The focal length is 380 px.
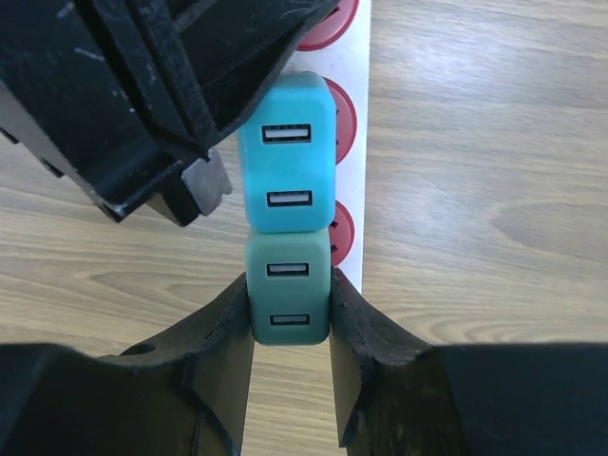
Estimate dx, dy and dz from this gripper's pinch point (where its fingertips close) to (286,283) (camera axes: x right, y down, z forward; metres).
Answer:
(-0.001, -0.002, -0.028)

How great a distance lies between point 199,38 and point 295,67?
0.198 ft

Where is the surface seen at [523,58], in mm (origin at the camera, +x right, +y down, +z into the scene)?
(92, -73, 156)

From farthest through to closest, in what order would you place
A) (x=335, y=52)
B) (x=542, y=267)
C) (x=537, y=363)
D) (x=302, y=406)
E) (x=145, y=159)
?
1. (x=302, y=406)
2. (x=542, y=267)
3. (x=335, y=52)
4. (x=145, y=159)
5. (x=537, y=363)

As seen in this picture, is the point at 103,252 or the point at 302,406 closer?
the point at 103,252

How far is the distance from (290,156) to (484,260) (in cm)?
13.7

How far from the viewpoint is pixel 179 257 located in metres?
0.206

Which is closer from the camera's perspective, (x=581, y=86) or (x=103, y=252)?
(x=581, y=86)

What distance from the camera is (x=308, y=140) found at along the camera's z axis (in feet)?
0.340

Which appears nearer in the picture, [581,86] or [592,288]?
[581,86]

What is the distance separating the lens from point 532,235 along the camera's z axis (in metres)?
0.187

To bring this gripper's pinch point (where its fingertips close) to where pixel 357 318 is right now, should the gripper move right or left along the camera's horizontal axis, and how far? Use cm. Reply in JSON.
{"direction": "right", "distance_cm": 1.8}

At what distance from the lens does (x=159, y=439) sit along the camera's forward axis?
0.060 m

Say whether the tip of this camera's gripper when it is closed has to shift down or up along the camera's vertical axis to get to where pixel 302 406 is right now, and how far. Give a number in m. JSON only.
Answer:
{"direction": "down", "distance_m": 0.095}

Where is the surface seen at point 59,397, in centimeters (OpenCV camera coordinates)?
(-2.5, 1.7, 3.8)

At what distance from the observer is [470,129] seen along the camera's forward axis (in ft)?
0.555

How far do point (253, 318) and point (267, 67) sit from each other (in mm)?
79

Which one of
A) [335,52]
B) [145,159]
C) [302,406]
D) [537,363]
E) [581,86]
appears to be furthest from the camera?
[302,406]

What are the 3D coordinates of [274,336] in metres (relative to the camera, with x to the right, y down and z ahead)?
(-0.011, 0.036, 0.129)

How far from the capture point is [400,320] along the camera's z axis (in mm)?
212

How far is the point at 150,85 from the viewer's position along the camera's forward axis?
0.186ft

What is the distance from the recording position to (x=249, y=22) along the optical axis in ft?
0.269

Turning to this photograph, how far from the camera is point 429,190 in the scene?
0.182 meters

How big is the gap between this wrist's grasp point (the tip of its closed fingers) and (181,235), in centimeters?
8.1

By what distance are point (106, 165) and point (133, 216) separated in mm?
153

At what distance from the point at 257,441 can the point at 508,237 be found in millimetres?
210

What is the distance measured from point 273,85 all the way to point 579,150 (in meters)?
0.150
